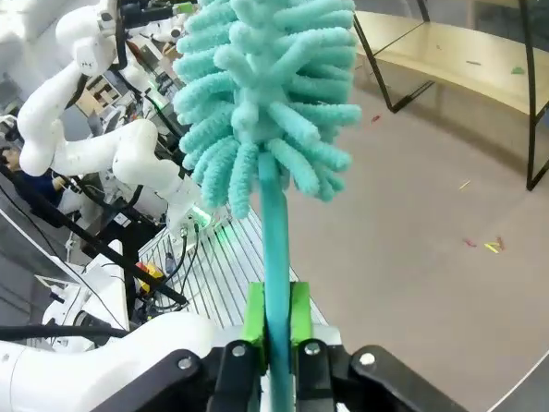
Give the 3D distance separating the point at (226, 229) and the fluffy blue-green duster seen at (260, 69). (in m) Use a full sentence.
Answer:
The Euclidean distance from the point at (226, 229) to the fluffy blue-green duster seen at (260, 69) measures 0.986 m.
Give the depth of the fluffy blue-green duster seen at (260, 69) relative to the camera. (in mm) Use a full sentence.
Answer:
From the viewpoint of this photo, the fluffy blue-green duster seen at (260, 69) is 102 mm away.
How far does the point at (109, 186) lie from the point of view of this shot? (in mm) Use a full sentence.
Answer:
The z-distance from the camera to the point at (109, 186) is 2785 mm.
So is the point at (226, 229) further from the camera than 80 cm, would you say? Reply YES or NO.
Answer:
YES
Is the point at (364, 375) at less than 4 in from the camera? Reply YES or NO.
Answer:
YES
